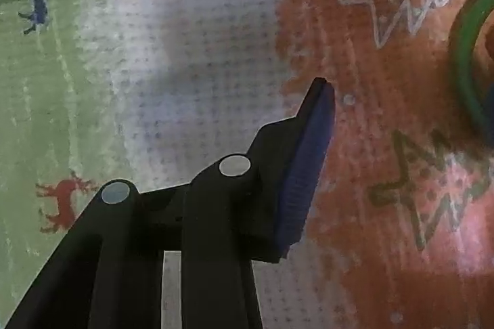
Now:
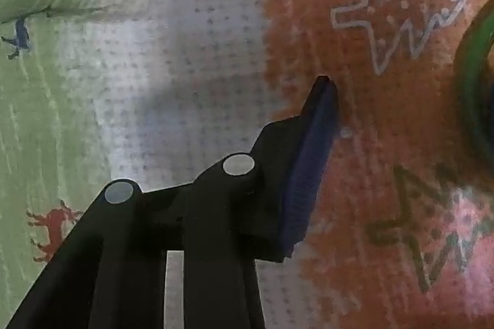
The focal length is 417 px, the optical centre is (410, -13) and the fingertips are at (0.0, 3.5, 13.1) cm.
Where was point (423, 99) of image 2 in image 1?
[420, 71]
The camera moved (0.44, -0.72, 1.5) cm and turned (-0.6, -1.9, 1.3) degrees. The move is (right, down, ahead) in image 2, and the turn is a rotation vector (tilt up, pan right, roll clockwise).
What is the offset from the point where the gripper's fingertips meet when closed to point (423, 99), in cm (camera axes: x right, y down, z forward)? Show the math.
Match in image 1: (420, 71)
Lens distortion: small
Without the rotation = (420, 71) rotated by (0.6, 1.9, -1.3) degrees = (436, 66)
Parallax in y = 66 - 99 = -33 px
Pixels from centre = 66 - (-13) = 79 px
Depth = (focal length * move down - pixels from centre * move ahead) / parallax = (417 * (-0.72) - 79 * 1.5) / (-33) = (-300.24 - 118.5) / (-33) = -418.74 / (-33) = 12.7 cm
Right of the camera = (x - centre x) * depth / focal length = (423 - 410) * 12.7 / 417 = 0.4 cm
Down from the camera = (y - centre y) * depth / focal length = (99 - (-13)) * 12.7 / 417 = 3.4 cm
From the fingertips = (right, down, depth) - fingertips = (0.4, 3.4, 12.7) - (0.0, 3.5, 13.1) = (0.4, -0.1, -0.4) cm
If I closed now, would that point be between the fingertips? yes
